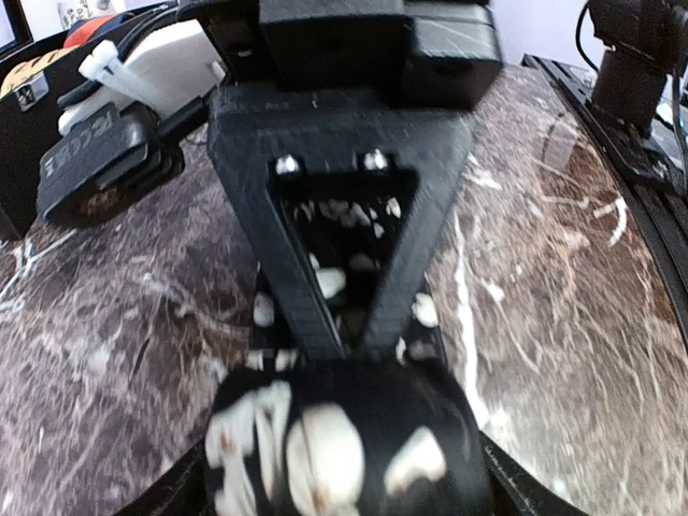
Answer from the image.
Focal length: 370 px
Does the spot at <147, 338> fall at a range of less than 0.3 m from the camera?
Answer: Yes.
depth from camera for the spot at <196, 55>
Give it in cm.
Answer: 9.3 cm.
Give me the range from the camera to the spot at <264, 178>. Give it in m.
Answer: 0.083 m.
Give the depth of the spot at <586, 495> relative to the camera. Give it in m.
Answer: 0.081 m.
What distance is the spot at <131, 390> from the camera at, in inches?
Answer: 4.3 in.
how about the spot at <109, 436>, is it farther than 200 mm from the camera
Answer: No.
